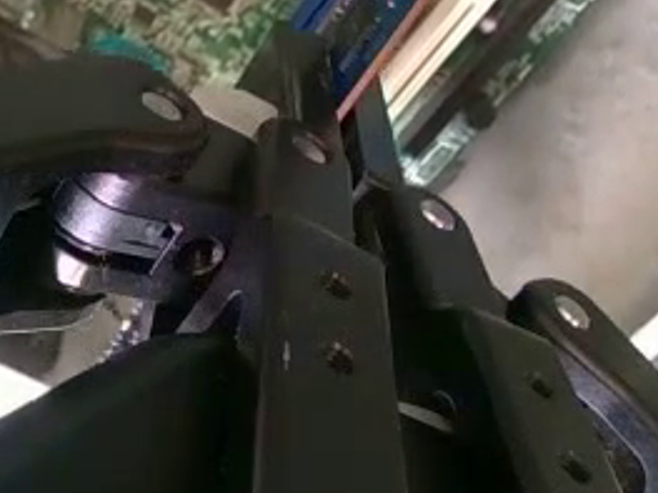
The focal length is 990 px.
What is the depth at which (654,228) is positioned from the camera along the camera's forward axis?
0.28m

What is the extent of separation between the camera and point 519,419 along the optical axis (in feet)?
0.29

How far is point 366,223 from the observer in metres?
0.13

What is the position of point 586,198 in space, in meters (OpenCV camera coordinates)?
(0.079, -0.015, 0.308)

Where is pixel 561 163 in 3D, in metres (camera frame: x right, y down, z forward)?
(0.075, -0.028, 0.326)

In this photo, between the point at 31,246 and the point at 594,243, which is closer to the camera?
the point at 31,246

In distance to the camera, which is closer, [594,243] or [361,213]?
[361,213]

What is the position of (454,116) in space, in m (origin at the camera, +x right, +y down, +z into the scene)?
(0.045, -0.047, 0.358)

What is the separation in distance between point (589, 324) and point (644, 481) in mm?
20

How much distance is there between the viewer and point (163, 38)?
0.34 m

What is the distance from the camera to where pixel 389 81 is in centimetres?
34.2

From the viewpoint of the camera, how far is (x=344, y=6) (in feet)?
0.50

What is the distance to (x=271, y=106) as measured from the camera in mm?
136

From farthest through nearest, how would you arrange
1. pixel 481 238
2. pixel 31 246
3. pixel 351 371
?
pixel 481 238 → pixel 31 246 → pixel 351 371

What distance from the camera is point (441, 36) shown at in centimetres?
33.0

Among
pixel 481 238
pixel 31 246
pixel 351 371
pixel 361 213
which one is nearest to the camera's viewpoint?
pixel 351 371

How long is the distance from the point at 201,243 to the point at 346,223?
1.7 centimetres

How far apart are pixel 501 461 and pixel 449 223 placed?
0.161 ft

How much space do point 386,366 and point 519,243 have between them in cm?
24.9

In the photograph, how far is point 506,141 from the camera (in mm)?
358

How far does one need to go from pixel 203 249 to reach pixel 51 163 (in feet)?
0.08

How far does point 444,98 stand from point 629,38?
0.217 feet

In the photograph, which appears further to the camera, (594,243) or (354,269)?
(594,243)
